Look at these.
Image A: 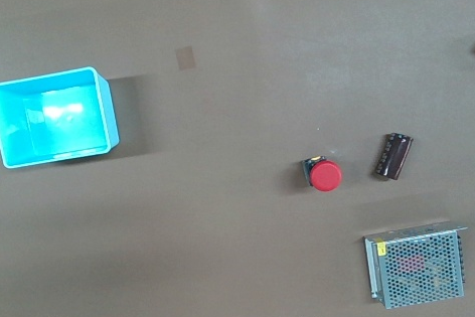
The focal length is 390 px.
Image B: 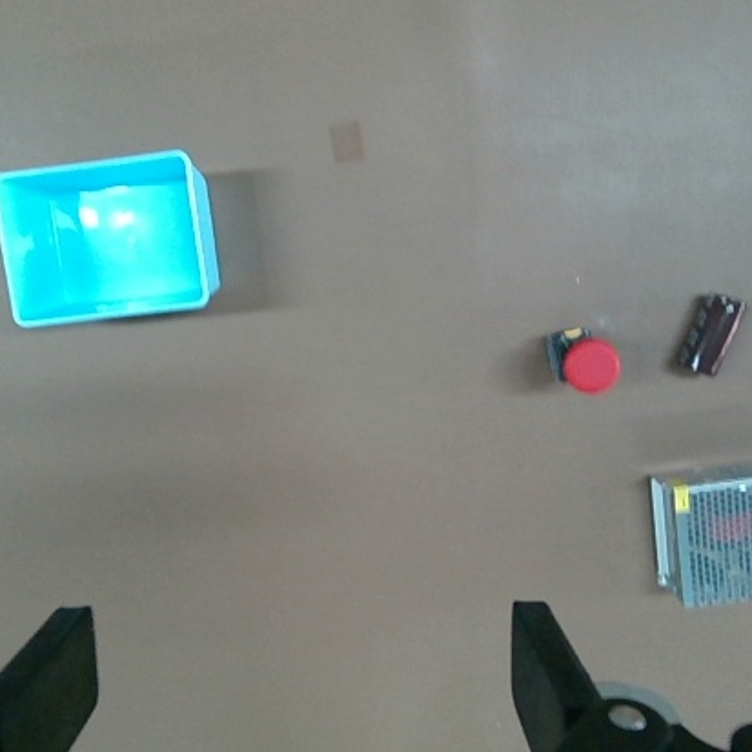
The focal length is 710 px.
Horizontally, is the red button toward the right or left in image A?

right

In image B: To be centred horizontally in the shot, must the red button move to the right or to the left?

left

